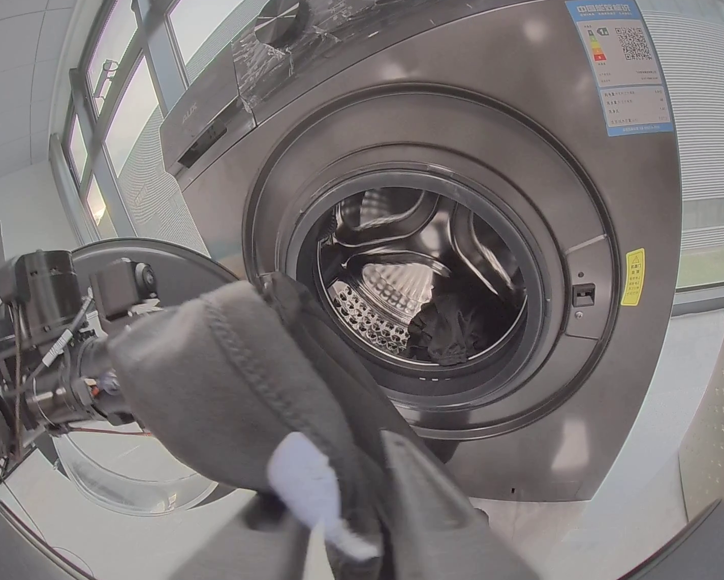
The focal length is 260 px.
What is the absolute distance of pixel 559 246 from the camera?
0.661ft

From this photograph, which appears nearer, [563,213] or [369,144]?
[563,213]

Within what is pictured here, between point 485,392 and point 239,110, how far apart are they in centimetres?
44.6

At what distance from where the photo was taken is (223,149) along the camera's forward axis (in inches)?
11.15

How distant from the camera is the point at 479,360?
0.357 metres

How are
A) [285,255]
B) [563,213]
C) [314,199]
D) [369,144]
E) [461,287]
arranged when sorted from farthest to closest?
[461,287] → [285,255] → [314,199] → [369,144] → [563,213]

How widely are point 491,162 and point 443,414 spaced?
1.086 feet

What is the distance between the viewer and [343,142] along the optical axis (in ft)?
0.773

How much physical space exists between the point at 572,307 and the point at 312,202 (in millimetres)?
289

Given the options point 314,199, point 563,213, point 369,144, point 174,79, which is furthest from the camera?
point 174,79

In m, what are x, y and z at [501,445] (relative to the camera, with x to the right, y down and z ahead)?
(0.209, 0.229, 0.330)

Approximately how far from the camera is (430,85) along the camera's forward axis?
177 millimetres

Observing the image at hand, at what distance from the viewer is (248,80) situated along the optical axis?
0.218m

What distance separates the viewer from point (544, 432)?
287 mm

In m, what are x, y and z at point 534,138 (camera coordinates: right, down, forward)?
(0.135, -0.118, 0.168)

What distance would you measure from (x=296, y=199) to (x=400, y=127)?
140mm

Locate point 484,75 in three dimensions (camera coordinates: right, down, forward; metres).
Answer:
(0.096, -0.164, 0.157)

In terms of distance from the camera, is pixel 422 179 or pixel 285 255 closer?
pixel 422 179

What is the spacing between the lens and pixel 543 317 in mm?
233

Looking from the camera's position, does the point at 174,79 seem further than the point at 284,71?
Yes

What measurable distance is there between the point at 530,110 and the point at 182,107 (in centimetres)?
41.9

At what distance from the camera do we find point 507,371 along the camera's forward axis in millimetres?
279

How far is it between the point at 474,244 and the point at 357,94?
0.383 meters
